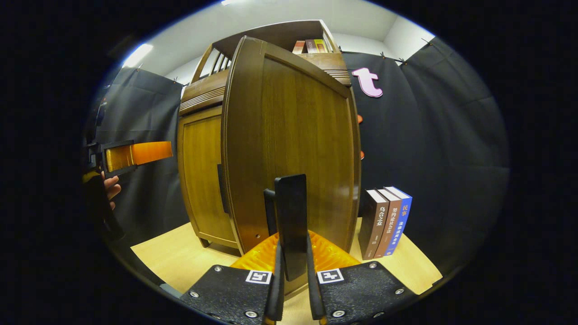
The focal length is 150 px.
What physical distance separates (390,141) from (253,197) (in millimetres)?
861

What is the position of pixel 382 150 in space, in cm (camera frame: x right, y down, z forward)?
(53.1, -9.9, 70.6)

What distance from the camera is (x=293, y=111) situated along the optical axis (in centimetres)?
17.2

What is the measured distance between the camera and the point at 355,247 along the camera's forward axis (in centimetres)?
46.6

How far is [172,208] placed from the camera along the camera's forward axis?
0.801 meters

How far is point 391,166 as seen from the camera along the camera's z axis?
2.289ft

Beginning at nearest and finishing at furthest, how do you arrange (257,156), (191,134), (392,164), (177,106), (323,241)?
(323,241) → (257,156) → (191,134) → (392,164) → (177,106)

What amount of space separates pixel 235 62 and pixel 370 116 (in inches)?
32.41

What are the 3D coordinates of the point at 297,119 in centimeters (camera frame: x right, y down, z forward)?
(1.0, -6.8, 17.8)

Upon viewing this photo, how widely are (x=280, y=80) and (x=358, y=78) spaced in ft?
2.894

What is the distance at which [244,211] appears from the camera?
0.423 feet

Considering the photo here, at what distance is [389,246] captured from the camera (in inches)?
13.00

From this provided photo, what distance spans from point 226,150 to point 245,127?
32 mm

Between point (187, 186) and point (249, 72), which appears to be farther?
point (187, 186)

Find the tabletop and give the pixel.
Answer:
(180, 257)

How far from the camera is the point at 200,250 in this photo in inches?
17.35

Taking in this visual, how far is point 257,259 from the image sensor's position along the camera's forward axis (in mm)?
83

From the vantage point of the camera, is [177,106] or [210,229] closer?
[210,229]
